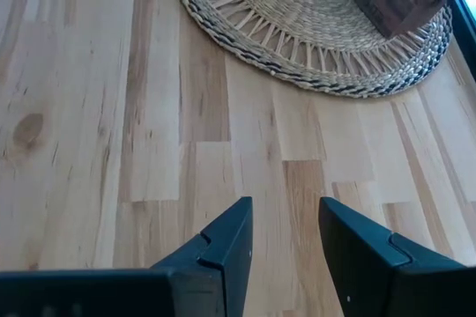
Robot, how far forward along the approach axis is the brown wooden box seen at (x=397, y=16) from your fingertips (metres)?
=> Around 0.274 m forward.
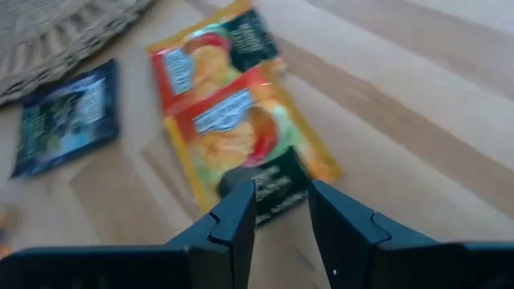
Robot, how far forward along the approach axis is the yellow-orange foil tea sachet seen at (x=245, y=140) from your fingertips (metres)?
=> Around 0.027 m forward.
